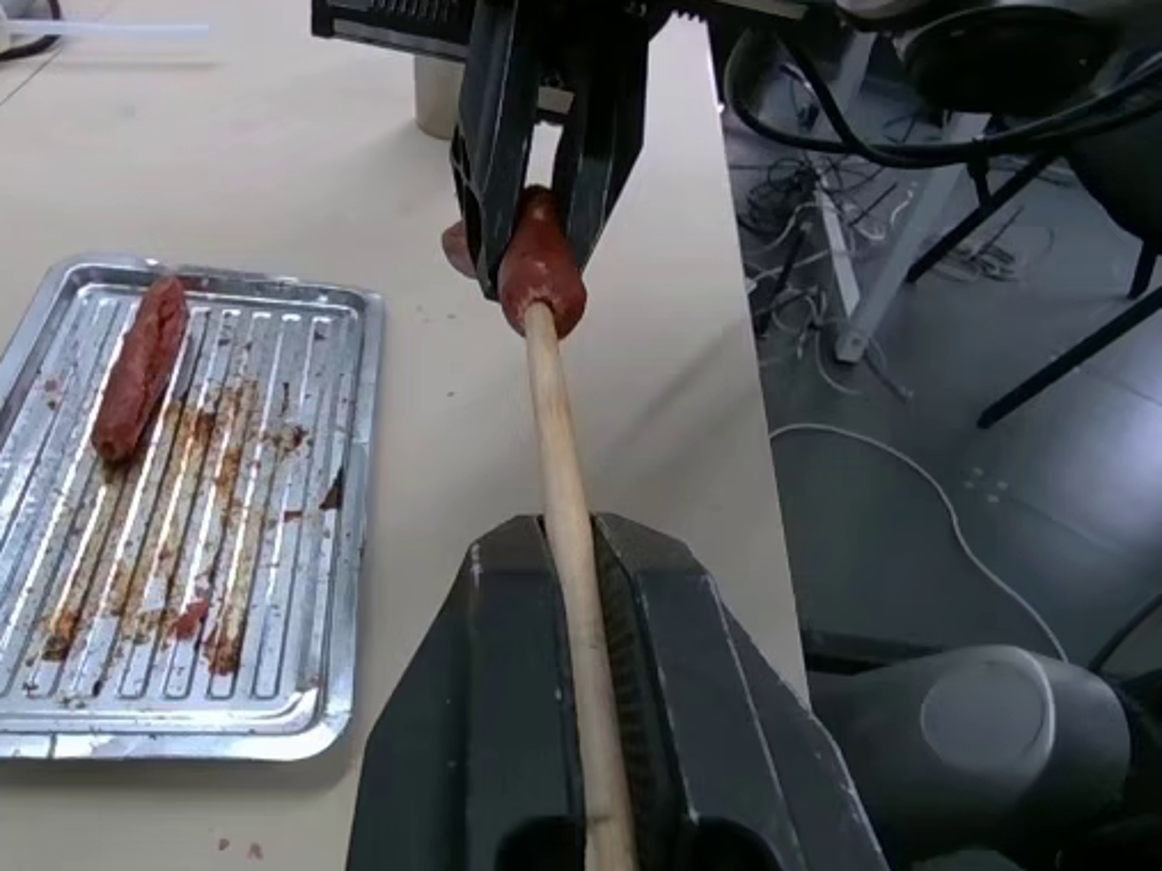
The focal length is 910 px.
**Question:** How wide is the sausage at (143, 367), for grasping purposes? (Unit: centimeters) Leave out the unit.
**Answer:** 1.9

**Question:** camera to the sausage at (143, 367) distance pls
(Unit: centimeters) Leave out the unit.
**Answer:** 32.9

